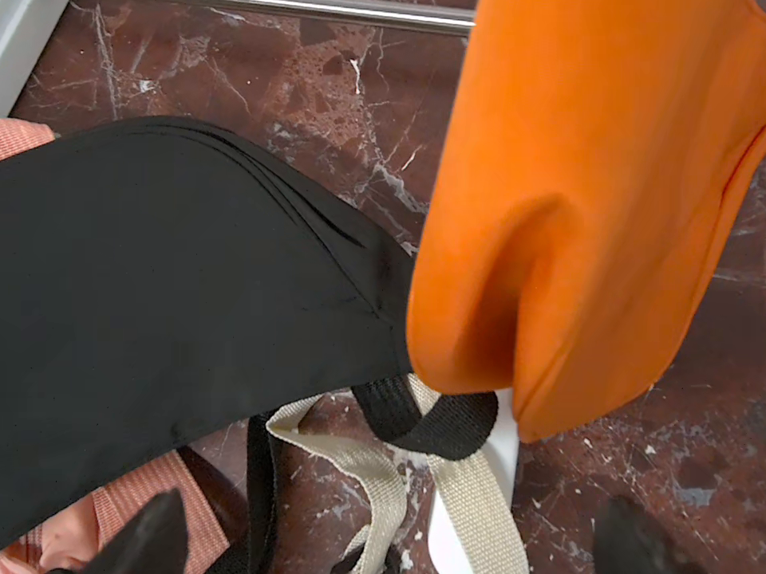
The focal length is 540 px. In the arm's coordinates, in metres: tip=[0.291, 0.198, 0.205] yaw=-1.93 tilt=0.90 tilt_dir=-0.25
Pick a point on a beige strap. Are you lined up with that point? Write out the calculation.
Beige strap: at (467, 515)
Spot straight below the gripper: (433, 492)
Gap right in the picture ≈ 0.014 m
Gap up in the picture ≈ -0.008 m
Picture right, in the arm's axes = (cos(yaw), sin(yaw)) = (cos(-1.93), sin(-1.93)) = (-0.352, -0.936)
Picture up, in the arm's axes = (-sin(yaw), cos(yaw)) = (0.936, -0.352)
Move = gap right × picture right + gap up × picture up = 0.014 × (-0.352, -0.936) + (-0.008) × (0.936, -0.352) = (-0.012, -0.010) m
New position = tip + move = (0.291, 0.198) + (-0.012, -0.010) = (0.279, 0.188) m
Length of the move = √((-0.012)² + (-0.010)²) = 0.016 m
Lined up (within 0.02 m)? 0.016 < 0.02, so yes
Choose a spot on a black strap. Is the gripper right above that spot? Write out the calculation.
Black strap: at (429, 421)
Spot straight below the gripper: (433, 492)
Gap right in the picture ≈ 0.001 m
Gap up in the picture ≈ 0.024 m
Picture right, in the arm's axes = (cos(yaw), sin(yaw)) = (cos(-1.93), sin(-1.93)) = (-0.352, -0.936)
Picture up, in the arm's axes = (-sin(yaw), cos(yaw)) = (0.936, -0.352)
Move = gap right × picture right + gap up × picture up = 0.001 × (-0.352, -0.936) + 0.024 × (0.936, -0.352) = (0.022, -0.009) m
New position = tip + move = (0.291, 0.198) + (0.022, -0.009) = (0.313, 0.189) m
Length of the move = √(0.022² + (-0.009)²) = 0.024 m
Lined up (within 0.02 m)? 0.024 ≥ 0.02, so no
